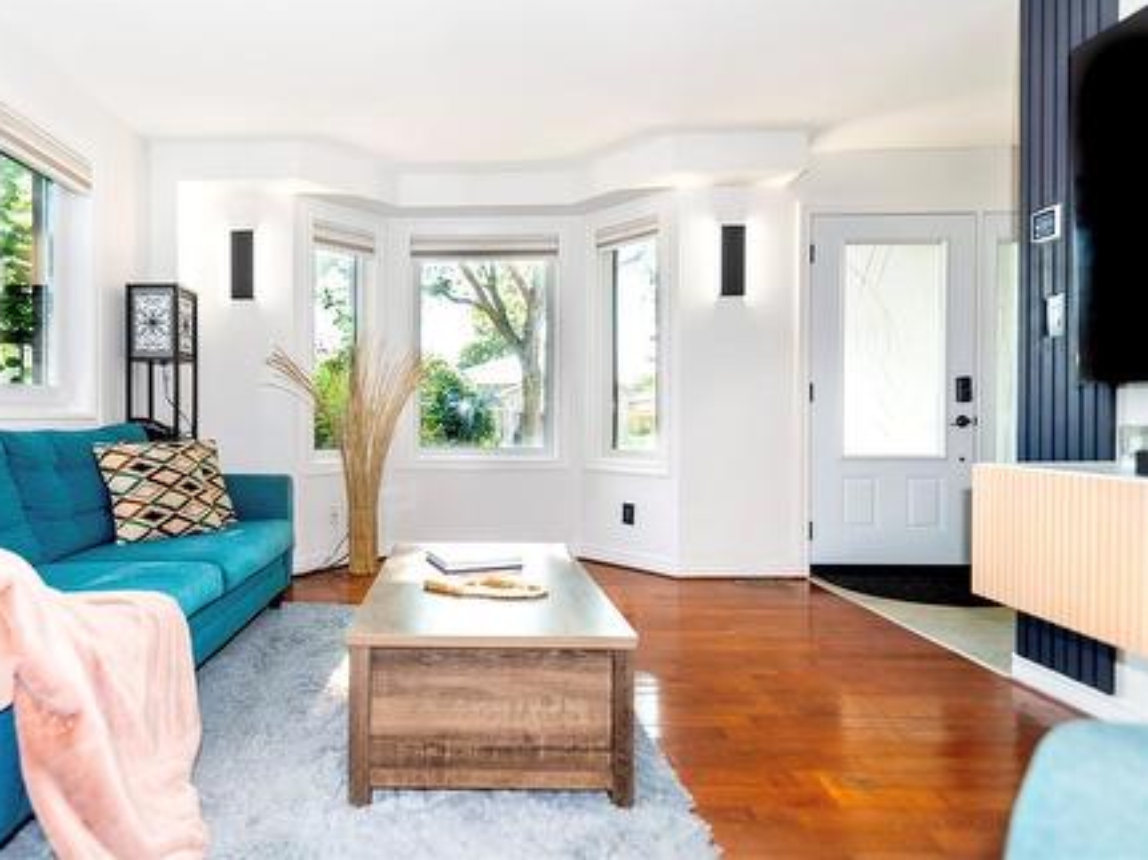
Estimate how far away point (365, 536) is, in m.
4.258
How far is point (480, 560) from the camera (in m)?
2.544
